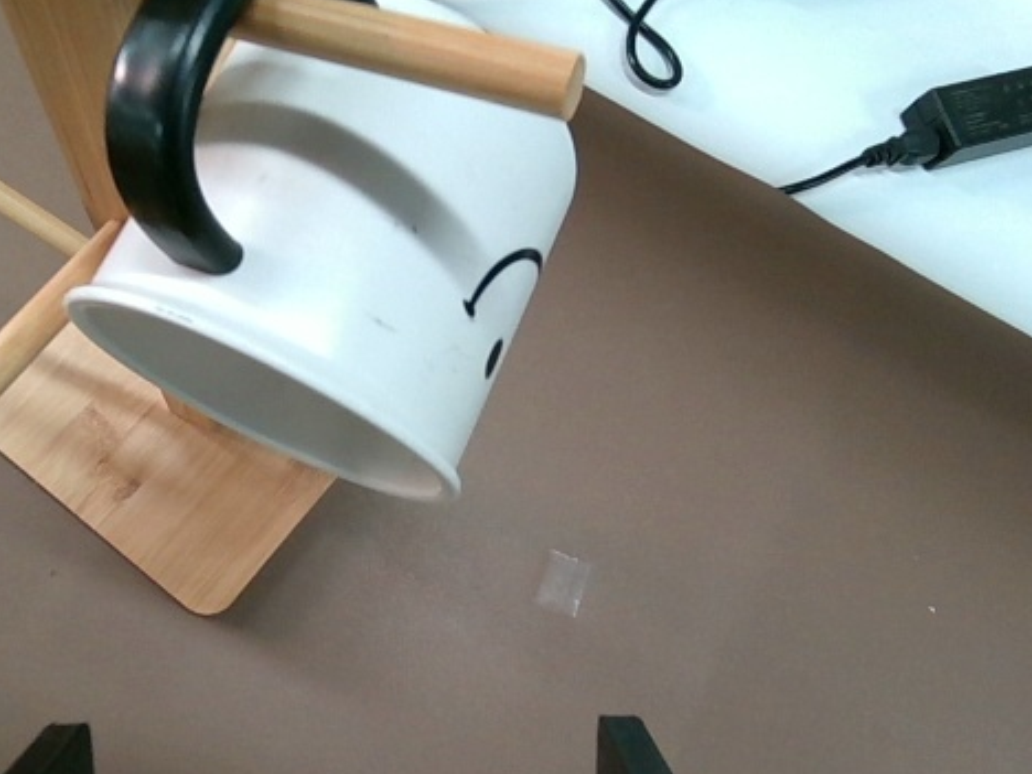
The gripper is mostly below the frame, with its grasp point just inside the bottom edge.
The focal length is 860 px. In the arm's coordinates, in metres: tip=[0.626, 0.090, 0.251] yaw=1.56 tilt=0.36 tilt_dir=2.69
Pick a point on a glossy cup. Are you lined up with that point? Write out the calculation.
Glossy cup: at (353, 276)
Where the gripper would land: (302, 671)
Gap right in the picture ≈ -0.001 m
Gap up in the picture ≈ 0.084 m
Picture right, in the arm's axes = (cos(yaw), sin(yaw)) = (cos(1.56), sin(1.56)) = (0.011, 1.000)
Picture up, in the arm's axes = (-sin(yaw), cos(yaw)) = (-1.000, 0.011)
Move = gap right * picture right + gap up * picture up = -0.001 * (0.011, 1.000) + 0.084 * (-1.000, 0.011) = (-0.084, 0.000) m
Target = tip + move = (0.626, 0.090) + (-0.084, 0.000) = (0.542, 0.090) m
Length of the move = sqrt((-0.084)^2 + 0.000^2) = 0.084 m
Lined up (within 0.02 m)? 0.084 >= 0.02, so no
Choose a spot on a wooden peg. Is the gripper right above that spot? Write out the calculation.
Wooden peg: at (409, 51)
Where the gripper would land: (302, 671)
Gap right in the picture ≈ 0.004 m
Gap up in the picture ≈ 0.106 m
Picture right, in the arm's axes = (cos(yaw), sin(yaw)) = (cos(1.56), sin(1.56)) = (0.011, 1.000)
Picture up, in the arm's axes = (-sin(yaw), cos(yaw)) = (-1.000, 0.011)
Move = gap right * picture right + gap up * picture up = 0.004 * (0.011, 1.000) + 0.106 * (-1.000, 0.011) = (-0.106, 0.005) m
Target = tip + move = (0.626, 0.090) + (-0.106, 0.005) = (0.520, 0.095) m
Length of the move = sqrt((-0.106)^2 + 0.005^2) = 0.106 m
Lined up (within 0.02 m)? 0.106 >= 0.02, so no
